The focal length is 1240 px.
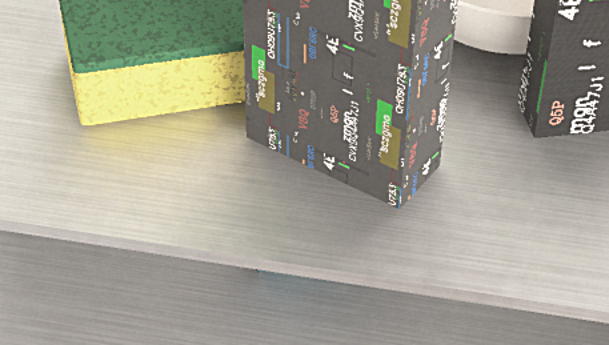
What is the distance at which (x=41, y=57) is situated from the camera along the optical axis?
0.665 m

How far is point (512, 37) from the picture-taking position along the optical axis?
62.8 cm

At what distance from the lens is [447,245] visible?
0.564 meters

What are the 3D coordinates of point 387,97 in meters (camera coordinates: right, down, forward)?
(0.036, -0.033, 0.543)

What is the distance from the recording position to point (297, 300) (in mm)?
717

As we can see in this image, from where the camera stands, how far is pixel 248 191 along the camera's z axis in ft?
1.934

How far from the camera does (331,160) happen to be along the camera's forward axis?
589 mm

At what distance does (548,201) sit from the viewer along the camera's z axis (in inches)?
23.07

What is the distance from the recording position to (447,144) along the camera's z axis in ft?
2.022

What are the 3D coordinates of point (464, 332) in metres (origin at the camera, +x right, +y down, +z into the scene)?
(0.091, 0.091, 0.700)

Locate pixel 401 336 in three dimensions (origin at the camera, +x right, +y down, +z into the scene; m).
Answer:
(0.055, 0.092, 0.698)

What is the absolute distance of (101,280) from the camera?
72.8 centimetres
